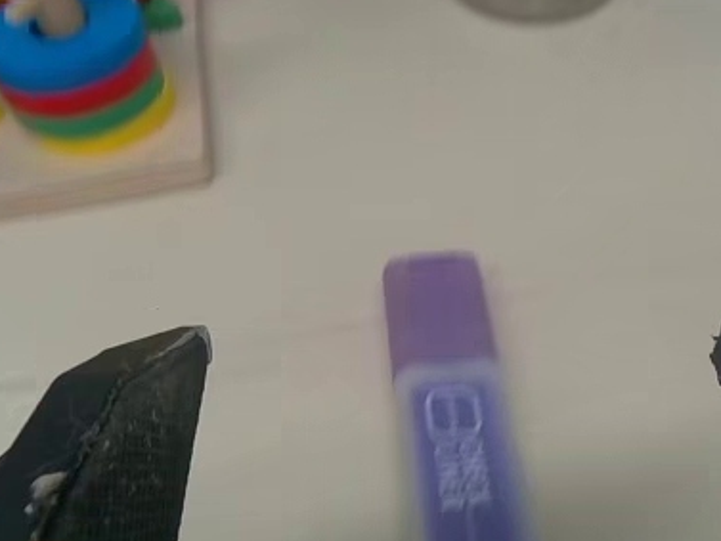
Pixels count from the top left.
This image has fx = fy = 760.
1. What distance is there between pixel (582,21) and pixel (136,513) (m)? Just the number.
0.287
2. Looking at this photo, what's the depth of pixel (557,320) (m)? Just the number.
0.204
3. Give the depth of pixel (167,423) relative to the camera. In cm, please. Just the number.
8.7
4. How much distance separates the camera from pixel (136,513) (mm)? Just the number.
77
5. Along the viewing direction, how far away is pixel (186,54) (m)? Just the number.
0.281
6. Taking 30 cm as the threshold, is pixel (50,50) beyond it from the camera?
no
